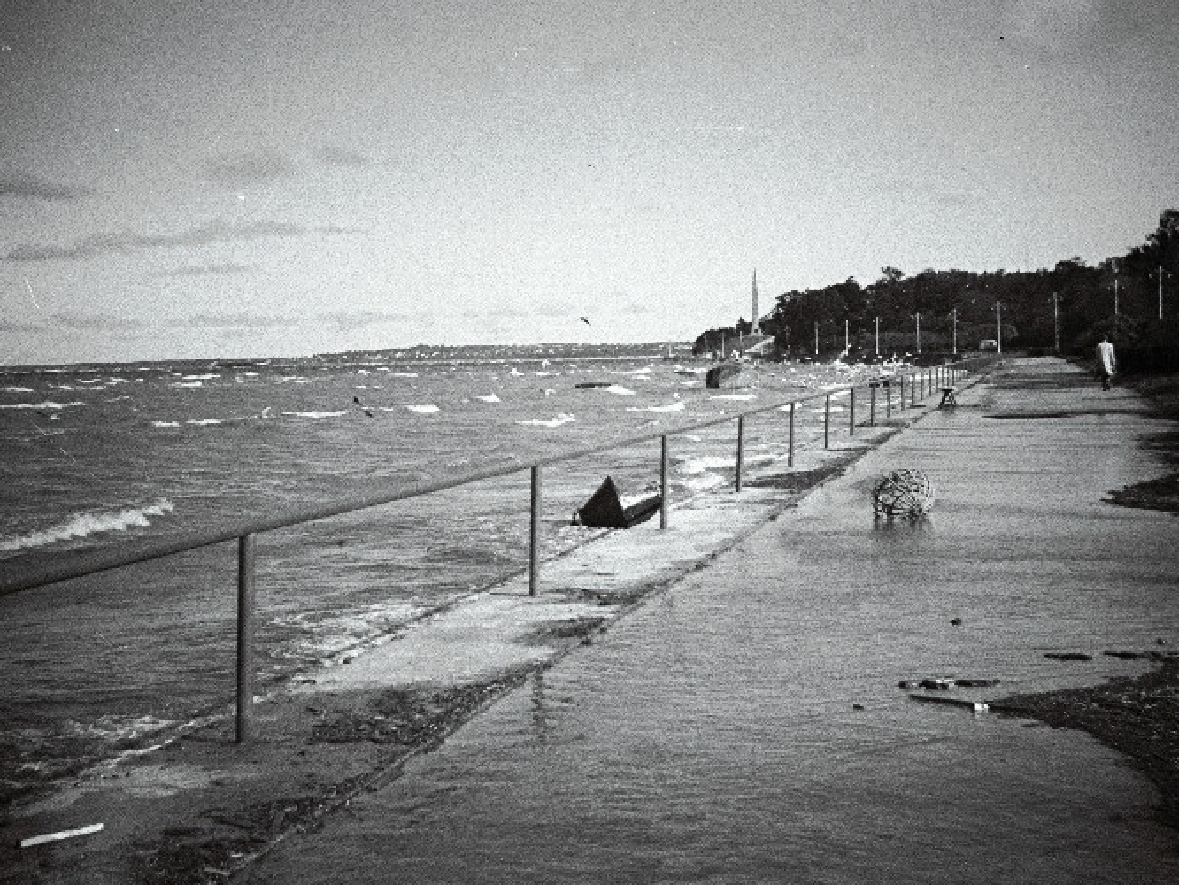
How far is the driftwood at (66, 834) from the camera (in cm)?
411.7
